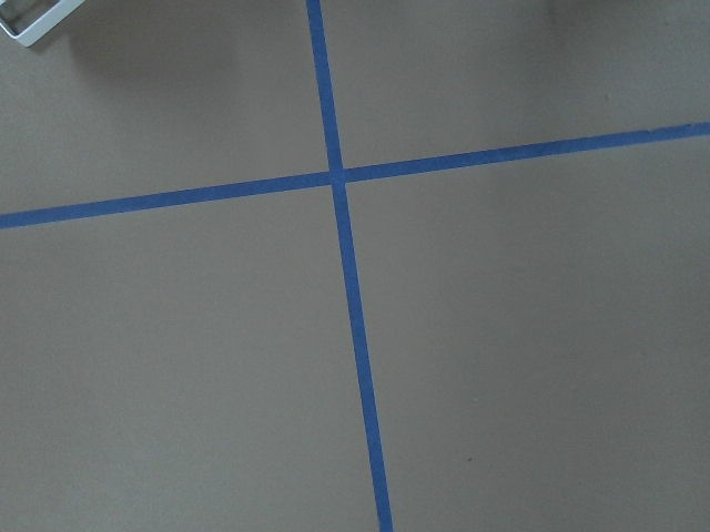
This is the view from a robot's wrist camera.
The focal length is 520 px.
Please report the distance between the lens and point (203, 355).
about 0.372 metres
Give an estimate of the distance between point (313, 420) and point (203, 355).
about 0.093 metres
So how far away from us is point (92, 423) in this picture?
about 0.370 metres
Determine the distance from point (217, 415) to point (311, 472).
about 0.080 metres
Point (576, 34) is less than 0.21 metres from camera, true?
no
how far away is point (311, 472) from the camera in this shot
about 0.376 metres
Tell me the distance from the camera to point (313, 420).
about 0.376 metres
is the camera less than 0.6 metres away from point (217, 415)
yes
